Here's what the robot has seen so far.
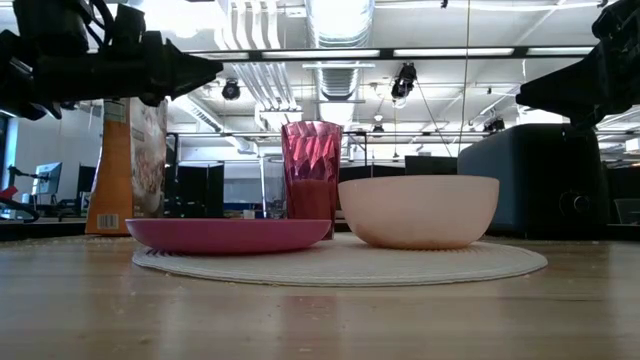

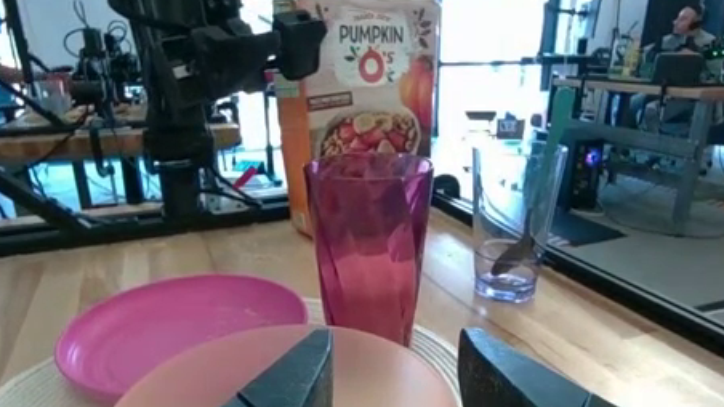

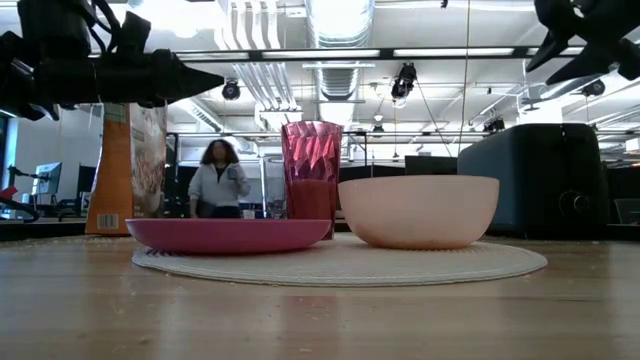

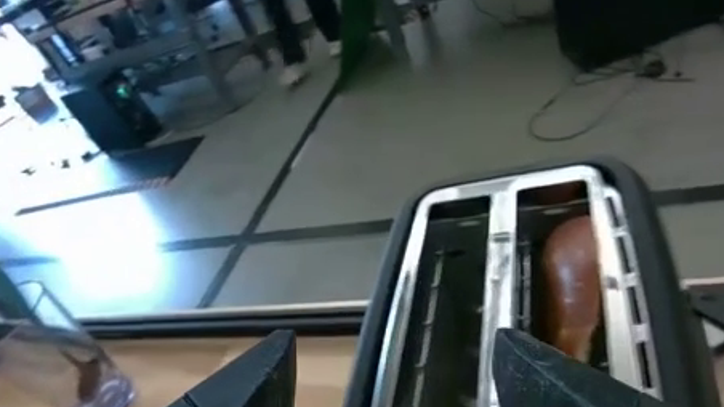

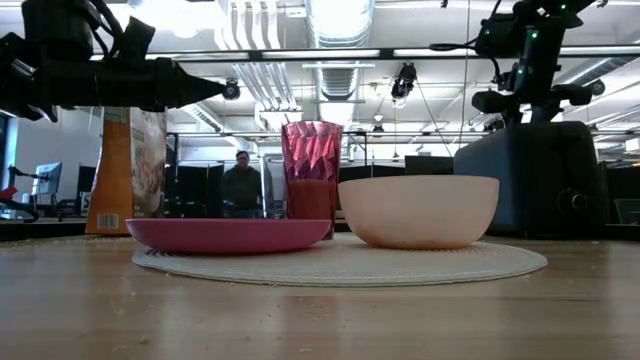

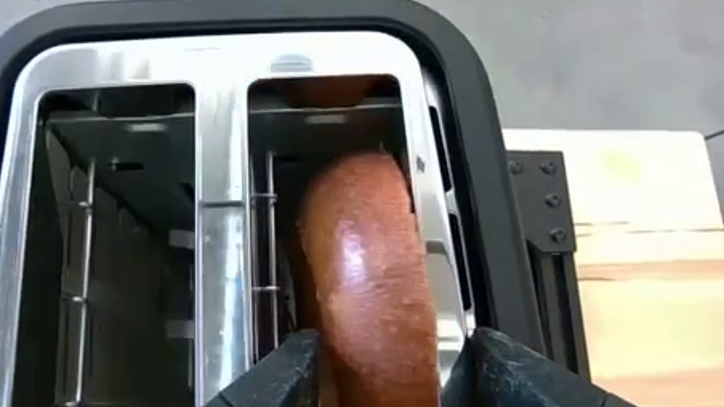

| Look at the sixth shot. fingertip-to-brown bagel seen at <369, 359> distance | 1.2 centimeters |
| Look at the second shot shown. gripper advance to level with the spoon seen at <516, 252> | 36.6 centimeters |
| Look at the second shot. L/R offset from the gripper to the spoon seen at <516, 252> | right: 13.6 centimeters |
